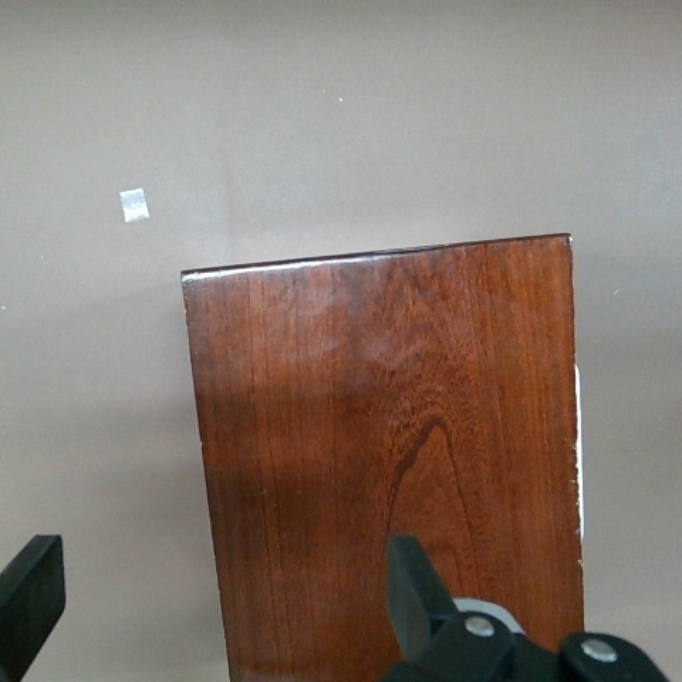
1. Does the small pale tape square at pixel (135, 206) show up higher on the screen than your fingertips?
Yes.
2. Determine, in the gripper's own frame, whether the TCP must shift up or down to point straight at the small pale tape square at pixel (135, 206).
Move the gripper up.
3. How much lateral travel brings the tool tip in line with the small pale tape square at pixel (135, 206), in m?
Roughly 0.115 m left.
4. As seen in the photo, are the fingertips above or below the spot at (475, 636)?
The fingertips appear above the spot at (475, 636) in the photo.
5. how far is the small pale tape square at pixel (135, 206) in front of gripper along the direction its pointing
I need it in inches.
That'd be 15.6 in.
